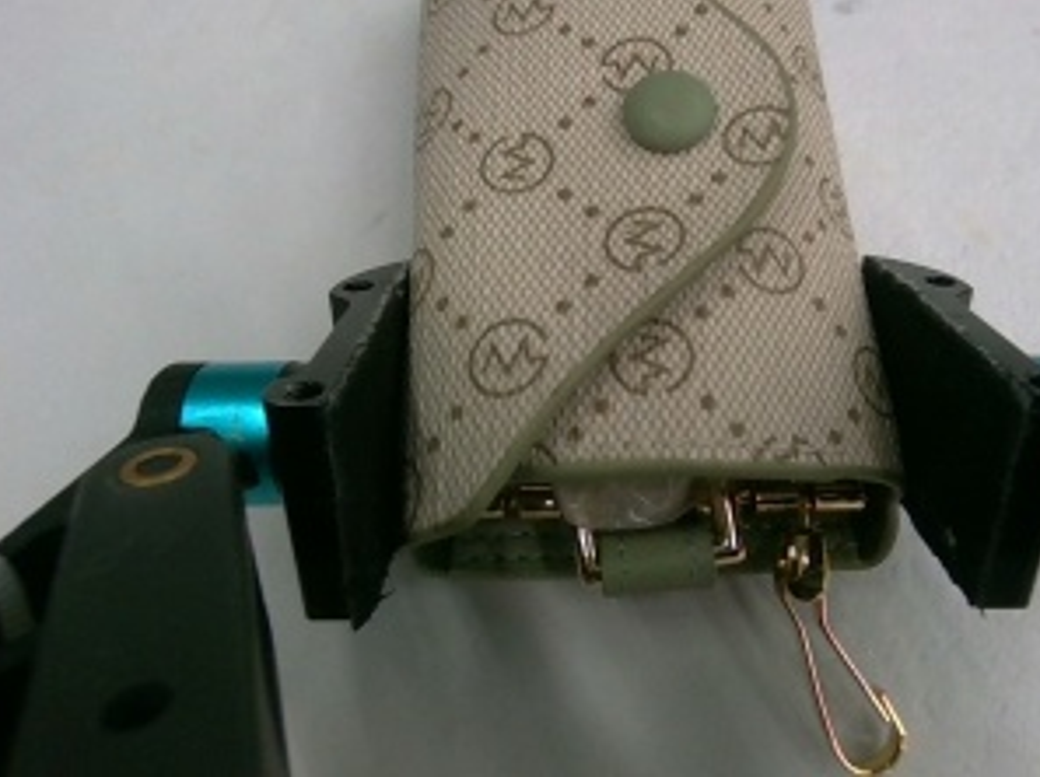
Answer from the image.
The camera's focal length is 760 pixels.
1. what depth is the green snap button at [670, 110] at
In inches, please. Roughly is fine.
The green snap button at [670, 110] sits about 3 inches away.
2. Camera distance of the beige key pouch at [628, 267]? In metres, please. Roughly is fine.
It's roughly 0.08 metres from the lens.
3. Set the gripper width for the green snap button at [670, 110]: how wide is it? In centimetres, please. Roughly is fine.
1 centimetre or so.
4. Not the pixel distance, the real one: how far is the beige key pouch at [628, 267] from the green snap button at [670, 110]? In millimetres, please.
approx 19 millimetres
